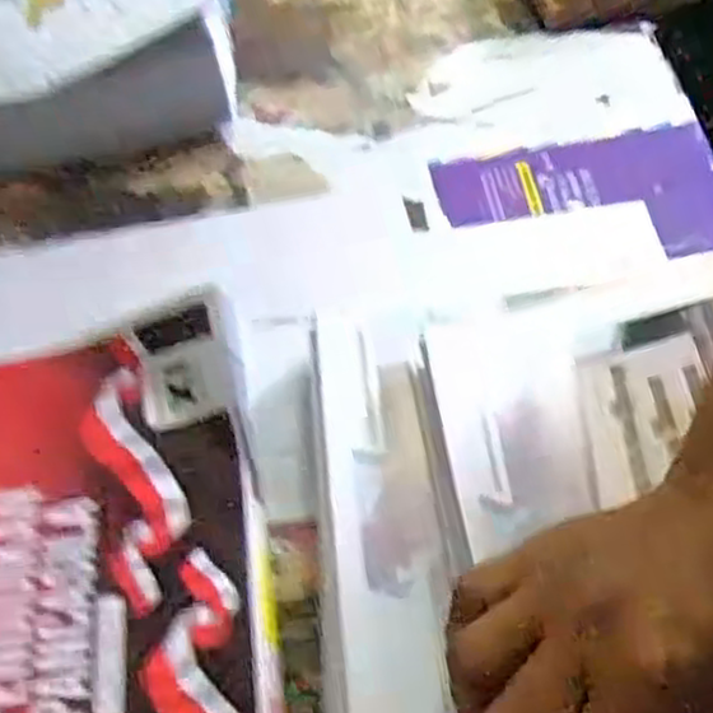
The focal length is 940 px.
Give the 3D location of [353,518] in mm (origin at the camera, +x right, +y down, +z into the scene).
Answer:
(-1, 72, 416)

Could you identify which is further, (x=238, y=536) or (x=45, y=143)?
(x=45, y=143)

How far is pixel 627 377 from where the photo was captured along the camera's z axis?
1.385 ft

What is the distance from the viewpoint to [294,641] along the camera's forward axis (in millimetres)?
431

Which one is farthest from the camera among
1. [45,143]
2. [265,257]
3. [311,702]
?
[45,143]

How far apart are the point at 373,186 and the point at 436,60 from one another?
0.433ft

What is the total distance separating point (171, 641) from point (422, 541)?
119mm

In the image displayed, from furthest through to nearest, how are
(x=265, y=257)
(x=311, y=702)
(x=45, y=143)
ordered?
1. (x=45, y=143)
2. (x=265, y=257)
3. (x=311, y=702)

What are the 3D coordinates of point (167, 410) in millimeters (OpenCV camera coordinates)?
(-95, 28, 476)

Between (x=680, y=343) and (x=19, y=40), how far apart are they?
0.467 meters

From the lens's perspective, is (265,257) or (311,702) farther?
(265,257)

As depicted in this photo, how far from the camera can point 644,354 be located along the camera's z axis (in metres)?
0.425

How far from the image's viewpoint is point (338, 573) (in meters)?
0.420

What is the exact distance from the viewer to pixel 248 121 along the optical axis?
0.617m

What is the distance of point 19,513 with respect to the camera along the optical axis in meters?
0.453

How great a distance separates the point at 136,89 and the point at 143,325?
186mm

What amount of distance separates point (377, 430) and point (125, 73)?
0.972ft

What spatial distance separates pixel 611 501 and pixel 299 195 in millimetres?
296

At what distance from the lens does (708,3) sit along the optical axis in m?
0.677

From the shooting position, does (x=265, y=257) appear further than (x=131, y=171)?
No

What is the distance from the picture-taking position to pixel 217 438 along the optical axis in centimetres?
46.8

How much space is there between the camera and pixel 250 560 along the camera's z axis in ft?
1.424

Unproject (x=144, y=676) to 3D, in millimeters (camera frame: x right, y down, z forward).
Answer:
(-91, 138, 404)
